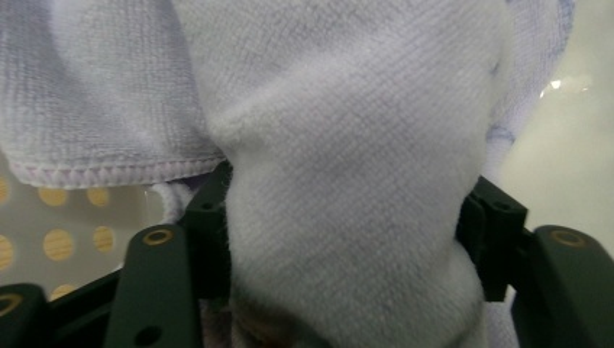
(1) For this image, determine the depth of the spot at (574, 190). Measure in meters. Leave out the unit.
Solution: 0.103
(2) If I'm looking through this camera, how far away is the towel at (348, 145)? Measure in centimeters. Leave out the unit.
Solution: 6.5
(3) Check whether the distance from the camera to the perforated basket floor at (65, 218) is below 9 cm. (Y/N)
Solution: N.
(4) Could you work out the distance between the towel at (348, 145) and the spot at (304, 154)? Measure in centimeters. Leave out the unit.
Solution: 0.9
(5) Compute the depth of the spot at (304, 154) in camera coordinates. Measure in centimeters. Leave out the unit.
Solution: 6.6
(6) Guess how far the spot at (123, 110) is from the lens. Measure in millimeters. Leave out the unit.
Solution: 91
